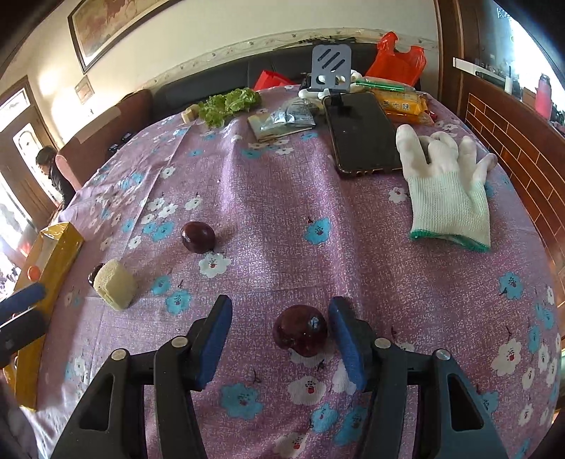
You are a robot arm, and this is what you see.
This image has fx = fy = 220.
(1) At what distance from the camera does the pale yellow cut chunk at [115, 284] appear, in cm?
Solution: 13.8 cm
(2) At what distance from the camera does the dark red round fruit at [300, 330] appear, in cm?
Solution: 10.1 cm
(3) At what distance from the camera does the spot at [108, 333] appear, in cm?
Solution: 13.7 cm
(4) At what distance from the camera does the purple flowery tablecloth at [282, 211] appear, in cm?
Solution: 17.5 cm
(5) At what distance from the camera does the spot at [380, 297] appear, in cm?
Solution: 11.6 cm
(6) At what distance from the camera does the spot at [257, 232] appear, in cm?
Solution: 16.4 cm
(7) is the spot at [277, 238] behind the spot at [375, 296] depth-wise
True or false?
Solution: True
